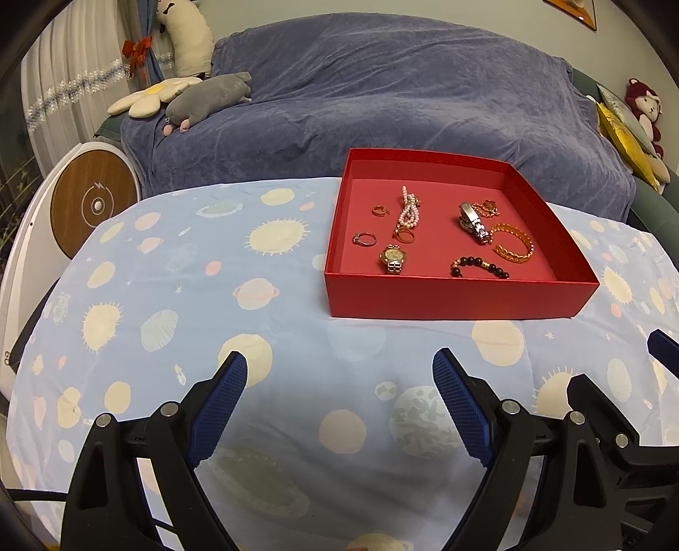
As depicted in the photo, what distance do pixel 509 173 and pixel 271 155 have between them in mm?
711

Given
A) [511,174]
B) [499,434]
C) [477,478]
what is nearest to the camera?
[499,434]

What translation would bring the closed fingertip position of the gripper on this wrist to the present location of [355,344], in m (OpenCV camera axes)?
(0.010, 0.009, 0.057)

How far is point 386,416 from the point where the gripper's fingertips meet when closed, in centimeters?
6.1

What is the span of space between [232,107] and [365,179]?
98.1 cm

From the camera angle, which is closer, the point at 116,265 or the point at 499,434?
the point at 499,434

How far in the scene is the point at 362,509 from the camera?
0.111 m

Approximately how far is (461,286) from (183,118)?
3.816ft

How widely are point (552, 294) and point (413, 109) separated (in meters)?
0.773

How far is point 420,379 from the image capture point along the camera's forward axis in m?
0.166

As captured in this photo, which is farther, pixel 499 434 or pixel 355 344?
pixel 355 344

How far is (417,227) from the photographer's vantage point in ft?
0.908

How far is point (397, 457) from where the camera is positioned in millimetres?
132

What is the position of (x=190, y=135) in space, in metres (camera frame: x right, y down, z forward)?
(-0.573, -0.567, 0.758)

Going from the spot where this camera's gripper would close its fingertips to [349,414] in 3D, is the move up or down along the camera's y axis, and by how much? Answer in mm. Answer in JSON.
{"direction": "down", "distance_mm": 48}

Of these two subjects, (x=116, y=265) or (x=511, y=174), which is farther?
(x=511, y=174)

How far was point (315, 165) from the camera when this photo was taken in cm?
76.8

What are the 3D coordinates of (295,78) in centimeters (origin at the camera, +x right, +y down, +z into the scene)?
(-21.2, -95.4, 92.7)

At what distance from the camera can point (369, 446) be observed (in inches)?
5.46

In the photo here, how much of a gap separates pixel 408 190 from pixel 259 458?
0.338 metres

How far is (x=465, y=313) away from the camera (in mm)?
188

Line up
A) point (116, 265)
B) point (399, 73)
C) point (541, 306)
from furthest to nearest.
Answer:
1. point (399, 73)
2. point (116, 265)
3. point (541, 306)

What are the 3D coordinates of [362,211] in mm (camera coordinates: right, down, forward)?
(25, -86, 300)

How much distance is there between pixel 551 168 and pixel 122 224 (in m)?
1.150

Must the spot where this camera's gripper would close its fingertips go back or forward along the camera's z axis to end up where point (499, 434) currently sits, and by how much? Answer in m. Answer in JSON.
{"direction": "back", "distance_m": 0.069}

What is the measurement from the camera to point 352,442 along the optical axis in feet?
0.463

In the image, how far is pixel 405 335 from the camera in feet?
0.625
